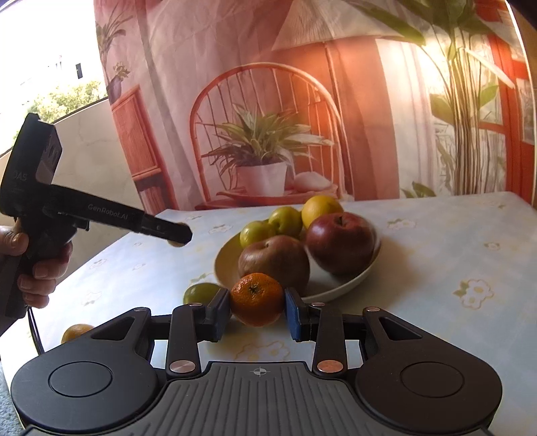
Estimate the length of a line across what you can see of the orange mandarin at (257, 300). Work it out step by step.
Real size ≈ 2.9 cm
Endpoints: (257, 272), (257, 326)
Apparent size = 326 − 272 = 54 px
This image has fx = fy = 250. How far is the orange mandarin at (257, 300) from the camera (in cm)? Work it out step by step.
Distance from the camera = focal length × real size / apparent size = 250 × 2.9 / 54 = 13.4 cm
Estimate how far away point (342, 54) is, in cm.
38.9
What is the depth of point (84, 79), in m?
3.596
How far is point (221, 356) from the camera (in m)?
0.194
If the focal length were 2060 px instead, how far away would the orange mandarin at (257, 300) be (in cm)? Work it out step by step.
Distance from the camera = focal length × real size / apparent size = 2060 × 2.9 / 54 = 110.6 cm
